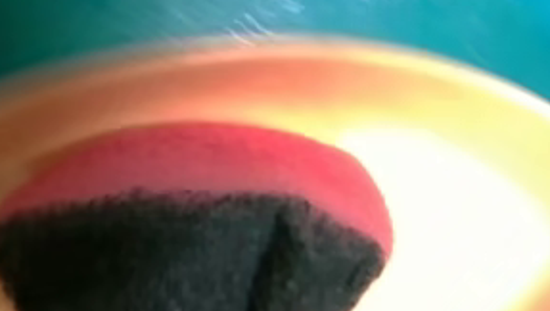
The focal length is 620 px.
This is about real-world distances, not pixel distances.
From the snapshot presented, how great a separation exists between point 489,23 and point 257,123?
4.2 cm

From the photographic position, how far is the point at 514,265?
12.1cm

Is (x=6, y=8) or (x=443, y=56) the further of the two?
(x=443, y=56)

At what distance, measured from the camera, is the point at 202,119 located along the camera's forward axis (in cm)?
10.1

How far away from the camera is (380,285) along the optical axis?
0.11 metres

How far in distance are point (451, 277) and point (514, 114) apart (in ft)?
0.10

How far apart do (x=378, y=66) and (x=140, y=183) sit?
0.141 ft

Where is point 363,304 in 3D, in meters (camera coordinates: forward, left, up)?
(0.114, -0.016, -0.027)

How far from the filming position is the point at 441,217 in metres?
0.12

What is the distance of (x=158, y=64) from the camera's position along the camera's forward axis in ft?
0.31

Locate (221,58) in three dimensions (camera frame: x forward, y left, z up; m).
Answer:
(0.098, 0.009, 0.015)

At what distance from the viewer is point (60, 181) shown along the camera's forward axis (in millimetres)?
91

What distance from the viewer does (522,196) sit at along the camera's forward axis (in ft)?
0.39

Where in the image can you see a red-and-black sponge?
(183, 267)

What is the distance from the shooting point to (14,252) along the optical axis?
0.284 ft

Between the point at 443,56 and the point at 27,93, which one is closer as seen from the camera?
the point at 27,93

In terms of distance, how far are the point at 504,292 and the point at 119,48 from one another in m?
0.08
